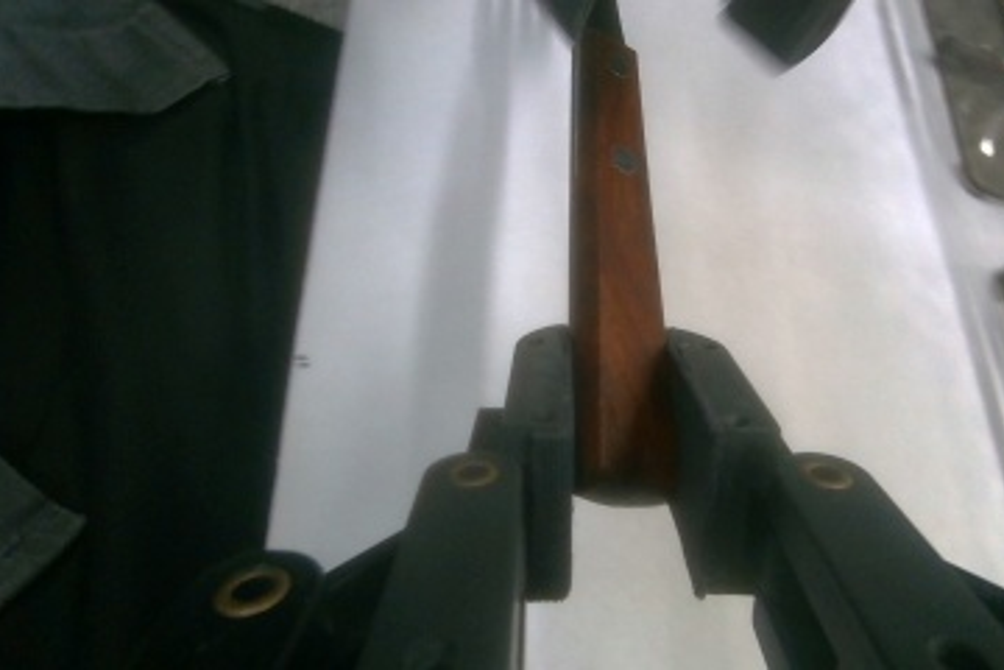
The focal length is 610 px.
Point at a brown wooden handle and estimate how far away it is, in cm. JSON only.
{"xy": [617, 328], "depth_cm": 8.0}
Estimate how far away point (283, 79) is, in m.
0.222
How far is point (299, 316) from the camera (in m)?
0.136
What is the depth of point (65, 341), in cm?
17.1
